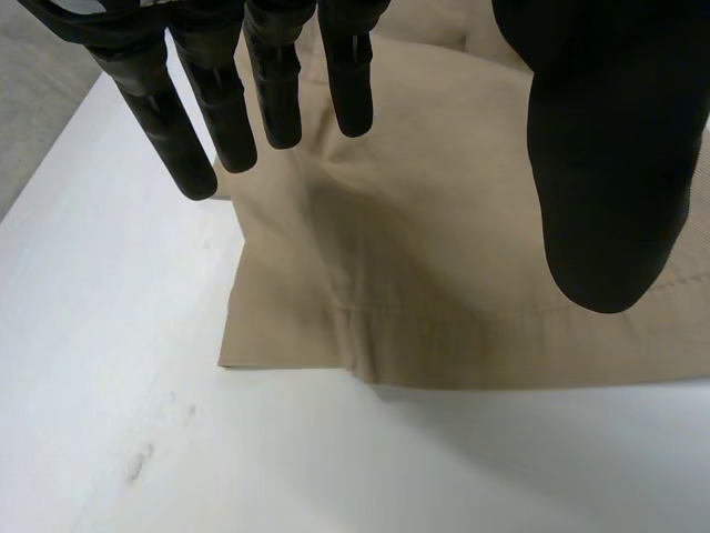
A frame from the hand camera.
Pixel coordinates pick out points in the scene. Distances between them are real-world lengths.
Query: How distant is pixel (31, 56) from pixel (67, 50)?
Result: Around 4.9 centimeters
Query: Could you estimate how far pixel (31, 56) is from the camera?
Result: Around 61.7 centimeters
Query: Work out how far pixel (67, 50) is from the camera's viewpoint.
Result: Around 64.9 centimeters
